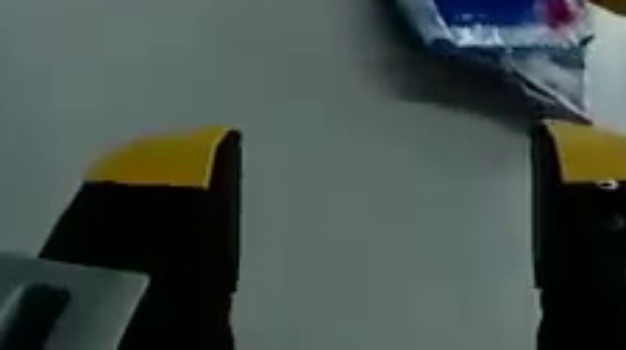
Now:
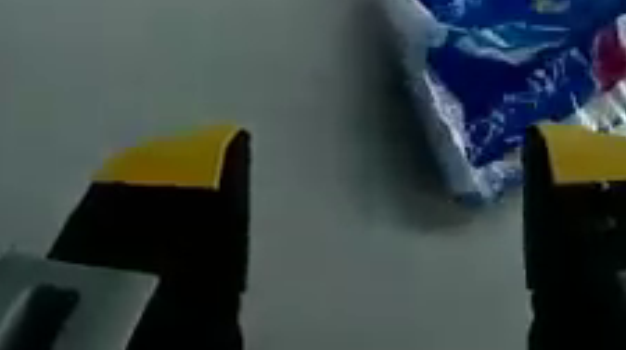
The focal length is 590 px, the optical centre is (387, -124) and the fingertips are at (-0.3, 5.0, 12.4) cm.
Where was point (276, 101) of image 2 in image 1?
[238, 114]
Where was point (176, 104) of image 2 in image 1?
[126, 128]
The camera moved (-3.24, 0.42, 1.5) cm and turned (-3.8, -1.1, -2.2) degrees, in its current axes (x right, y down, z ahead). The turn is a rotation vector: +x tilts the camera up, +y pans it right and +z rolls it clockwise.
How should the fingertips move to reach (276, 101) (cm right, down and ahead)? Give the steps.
In image 1: (238, 114)
Lens distortion: too large to triangulate
Depth ≈ 18.3 cm
Right of the camera ≈ -3.7 cm
Down from the camera ≈ 7.5 cm
From the fingertips = (right, down, depth) - fingertips = (-3.7, 7.5, 18.3) - (-0.3, 5.0, 12.4) = (-3.4, 2.5, 5.9) cm
If I closed now, would that point be between the fingertips? no
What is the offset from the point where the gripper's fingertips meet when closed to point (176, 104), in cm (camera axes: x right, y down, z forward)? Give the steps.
In image 1: (126, 128)
Lens distortion: too large to triangulate
Depth ≈ 16.3 cm
Right of the camera ≈ -6.5 cm
Down from the camera ≈ 7.0 cm
From the fingertips = (right, down, depth) - fingertips = (-6.5, 7.0, 16.3) - (-0.3, 5.0, 12.4) = (-6.2, 2.0, 3.9) cm
If I closed now, would that point be between the fingertips? no
